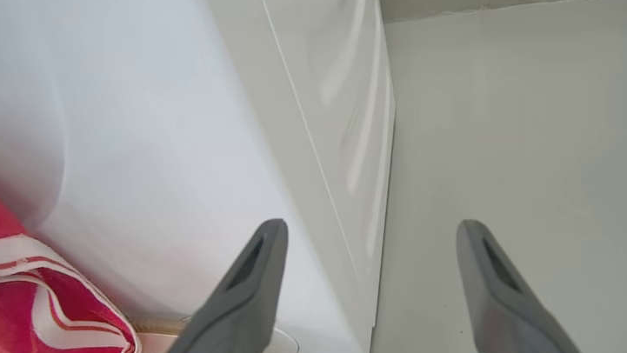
[request] What's the distance to pixel (148,62) from the camera position? No need to be exact.
[reply] From the lens, pixel (148,62) is about 19 cm away.
[request] Judge whether pixel (351,234) lies more than 20 cm away from the camera. Reply YES or NO.
[reply] YES
[request] Which is at less depth: pixel (215,161) or pixel (421,109)?
[reply] Of pixel (421,109) and pixel (215,161), the one nearer the lens is pixel (215,161).
[request] If I'm looking through this camera, how far away is pixel (24,123)? No need to be exact.
[reply] From the lens, pixel (24,123) is about 25 cm away.
[request] Let me know the depth of pixel (563,49). No need to be exact.
[reply] The image puts pixel (563,49) at a depth of 70 cm.
[request] Quick check: how far is pixel (215,161) from pixel (35,87)? No need to be exact.
[reply] The real-world distance between pixel (215,161) and pixel (35,87) is approximately 10 cm.
[request] depth of pixel (35,87)
No need to be exact.
[reply] Pixel (35,87) lies at roughly 23 cm from the camera.
